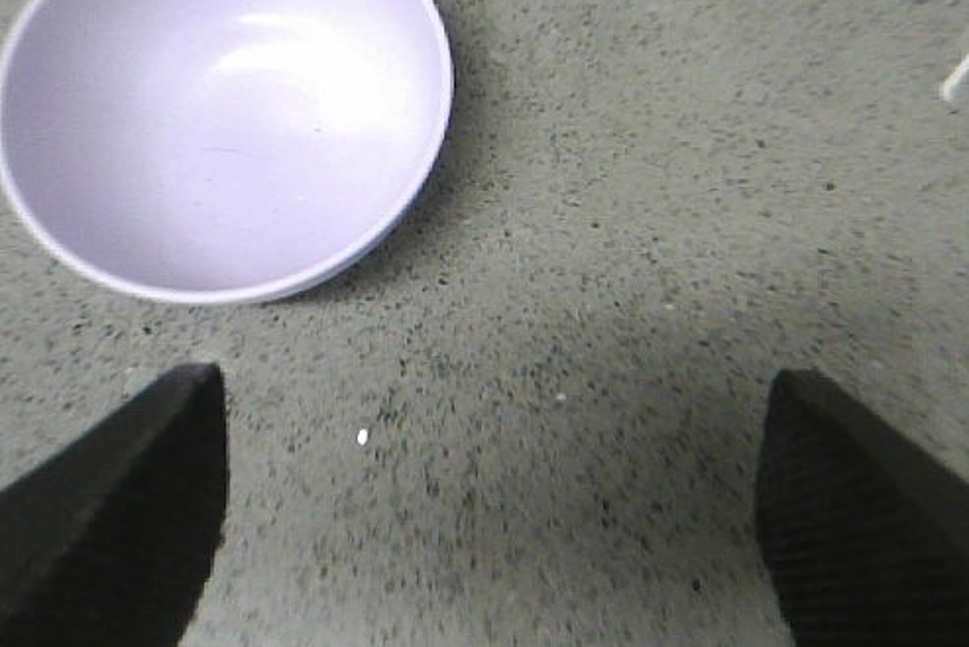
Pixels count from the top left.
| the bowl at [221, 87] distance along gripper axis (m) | 0.230 |
